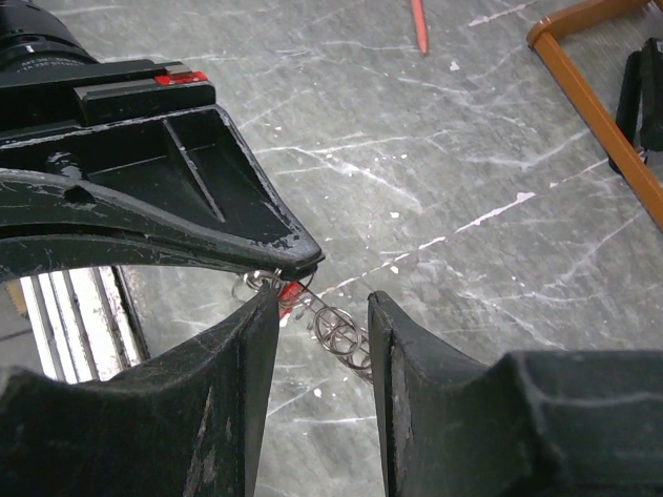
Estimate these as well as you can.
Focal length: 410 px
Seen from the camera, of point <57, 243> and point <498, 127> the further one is point <498, 127>.
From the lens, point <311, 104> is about 476 millimeters away.
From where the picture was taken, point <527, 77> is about 481 millimeters away.
